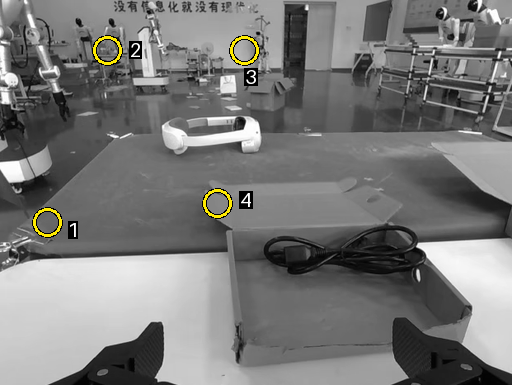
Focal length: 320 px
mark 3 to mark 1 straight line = 653 cm
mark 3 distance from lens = 639 cm
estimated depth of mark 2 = 575 cm
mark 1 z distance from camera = 51 cm
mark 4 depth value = 54 cm
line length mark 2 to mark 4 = 638 cm
